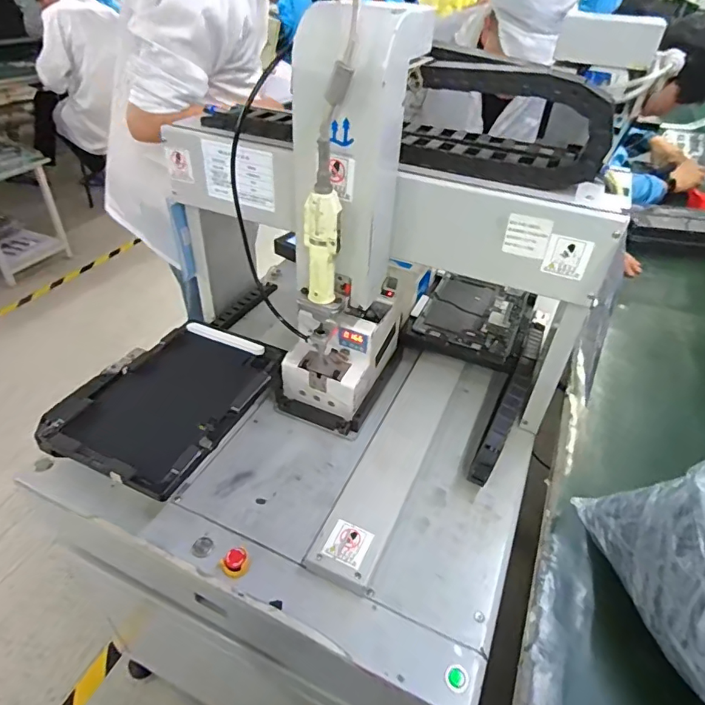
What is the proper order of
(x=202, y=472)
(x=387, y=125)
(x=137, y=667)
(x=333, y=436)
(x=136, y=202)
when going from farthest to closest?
(x=136, y=202) → (x=137, y=667) → (x=333, y=436) → (x=202, y=472) → (x=387, y=125)

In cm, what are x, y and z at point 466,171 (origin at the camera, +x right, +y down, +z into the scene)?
(14.4, -22.8, 61.0)

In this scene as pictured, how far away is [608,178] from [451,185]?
20.0cm

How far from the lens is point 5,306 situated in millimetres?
1842

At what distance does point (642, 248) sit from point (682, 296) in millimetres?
219

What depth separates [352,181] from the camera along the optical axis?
55.1 cm

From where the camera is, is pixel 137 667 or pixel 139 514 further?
pixel 137 667

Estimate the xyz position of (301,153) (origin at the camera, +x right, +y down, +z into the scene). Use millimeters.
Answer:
(-59, -229, 556)

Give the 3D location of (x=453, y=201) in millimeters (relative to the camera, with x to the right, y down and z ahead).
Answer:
(126, -188, 603)

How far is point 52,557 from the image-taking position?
3.809 feet

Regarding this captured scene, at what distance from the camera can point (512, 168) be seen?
592 millimetres

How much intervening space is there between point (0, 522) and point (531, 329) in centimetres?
134.6

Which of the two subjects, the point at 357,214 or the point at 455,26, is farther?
the point at 455,26

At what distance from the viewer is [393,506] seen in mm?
625

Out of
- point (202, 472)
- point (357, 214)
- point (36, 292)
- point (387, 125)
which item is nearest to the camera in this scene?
point (387, 125)

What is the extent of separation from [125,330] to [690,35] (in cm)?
194.6

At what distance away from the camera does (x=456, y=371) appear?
0.857m

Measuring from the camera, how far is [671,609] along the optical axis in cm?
43.3

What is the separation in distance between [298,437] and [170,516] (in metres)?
0.203

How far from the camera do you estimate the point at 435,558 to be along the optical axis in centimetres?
59.6

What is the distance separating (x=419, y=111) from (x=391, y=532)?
1079mm

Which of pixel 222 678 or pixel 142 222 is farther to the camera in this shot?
pixel 142 222

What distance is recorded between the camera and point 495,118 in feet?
3.817
